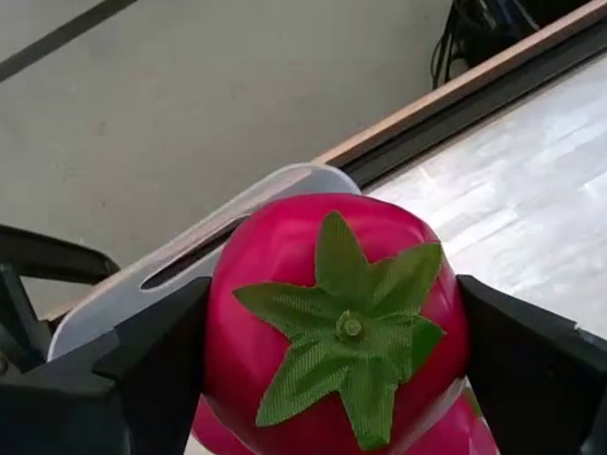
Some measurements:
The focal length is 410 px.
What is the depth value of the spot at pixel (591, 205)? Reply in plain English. I'd say 22.0cm.
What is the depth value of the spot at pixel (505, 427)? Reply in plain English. I'd say 8.3cm.
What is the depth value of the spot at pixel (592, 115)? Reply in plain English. I'd say 22.9cm.
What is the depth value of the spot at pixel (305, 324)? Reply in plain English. I'd say 7.6cm.
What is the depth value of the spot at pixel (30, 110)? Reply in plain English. I'd say 127.8cm.
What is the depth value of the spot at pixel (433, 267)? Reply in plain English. I'd say 8.0cm.
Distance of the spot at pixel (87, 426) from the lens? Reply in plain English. Roughly 5.0cm from the viewpoint.
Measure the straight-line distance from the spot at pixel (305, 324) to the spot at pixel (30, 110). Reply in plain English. It's about 153.5cm.
